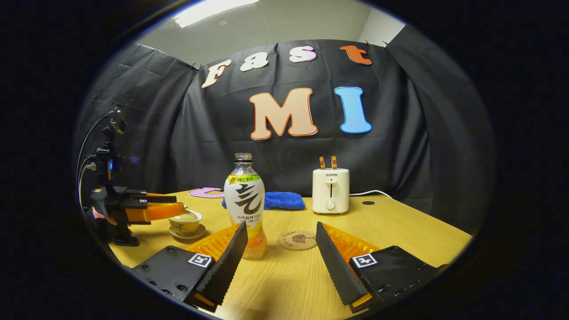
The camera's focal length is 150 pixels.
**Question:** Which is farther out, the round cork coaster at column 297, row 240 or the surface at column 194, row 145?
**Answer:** The surface at column 194, row 145

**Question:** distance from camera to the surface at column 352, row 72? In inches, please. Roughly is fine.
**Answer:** Approx. 26 inches

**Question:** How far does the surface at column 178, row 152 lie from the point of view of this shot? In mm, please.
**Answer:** Approx. 1003 millimetres

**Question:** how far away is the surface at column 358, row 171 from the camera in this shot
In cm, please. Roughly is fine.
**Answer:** Approx. 67 centimetres

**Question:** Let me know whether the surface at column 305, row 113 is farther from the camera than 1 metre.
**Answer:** No

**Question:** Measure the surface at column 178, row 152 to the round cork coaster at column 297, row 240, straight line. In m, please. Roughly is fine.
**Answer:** Approx. 1.24 metres

